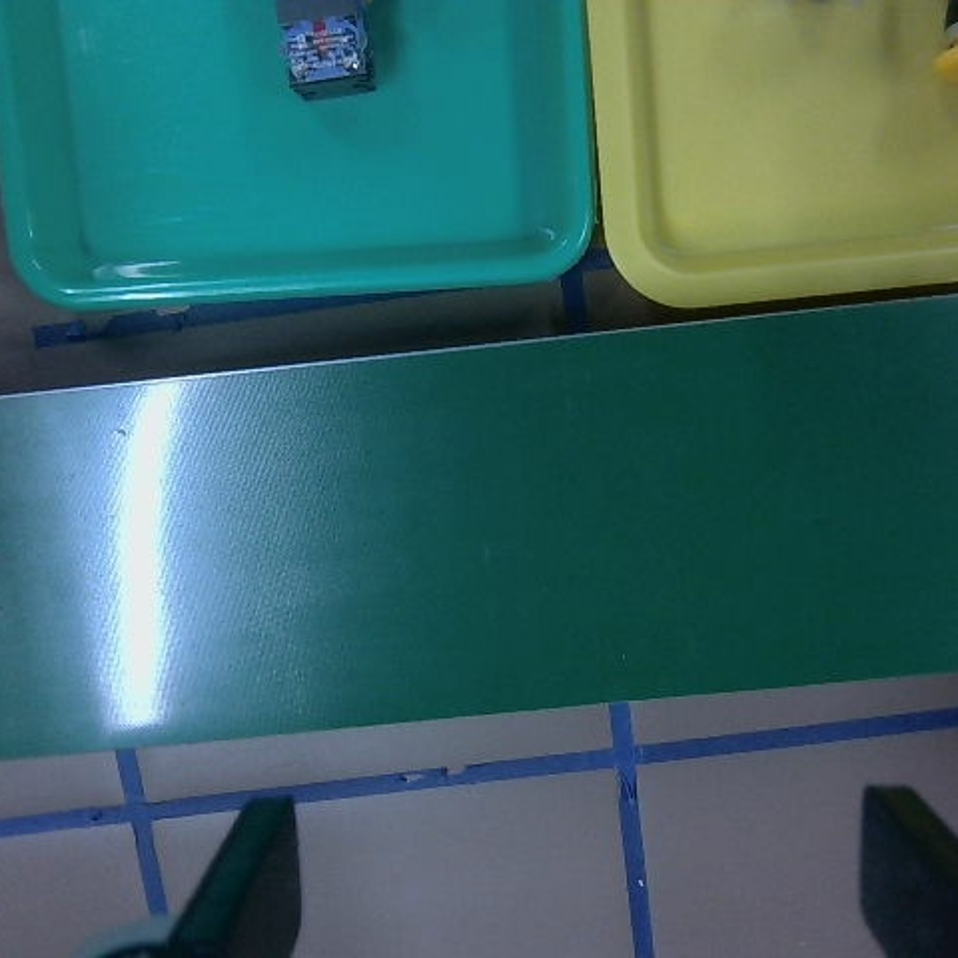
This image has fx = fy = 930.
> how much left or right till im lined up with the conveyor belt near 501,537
Left by 1.4 centimeters
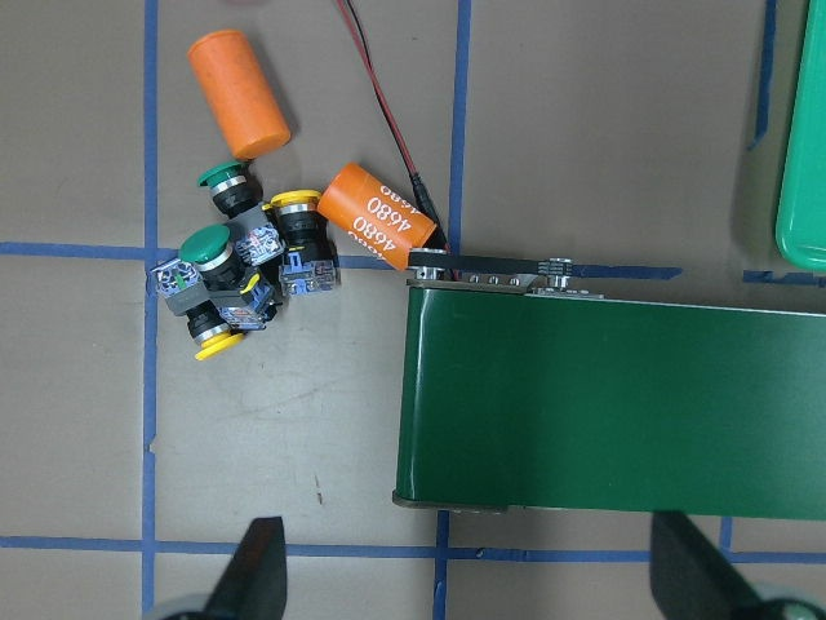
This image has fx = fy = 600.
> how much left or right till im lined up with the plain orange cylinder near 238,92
Left by 14.1 centimeters
